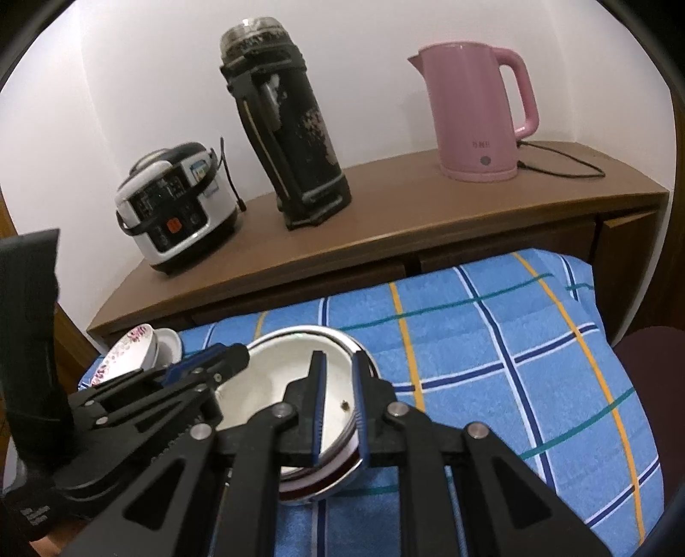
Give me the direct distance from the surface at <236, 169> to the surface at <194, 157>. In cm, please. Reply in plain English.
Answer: About 27 cm.
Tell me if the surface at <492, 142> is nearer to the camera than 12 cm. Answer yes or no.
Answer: no
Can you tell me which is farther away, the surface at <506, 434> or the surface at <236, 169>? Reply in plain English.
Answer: That's the surface at <236, 169>.
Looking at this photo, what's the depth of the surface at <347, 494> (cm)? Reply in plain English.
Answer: It's roughly 14 cm from the lens.
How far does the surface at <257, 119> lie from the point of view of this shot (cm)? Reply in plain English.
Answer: Estimated at 26 cm.
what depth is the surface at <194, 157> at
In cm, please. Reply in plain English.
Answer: I'd estimate 35 cm.
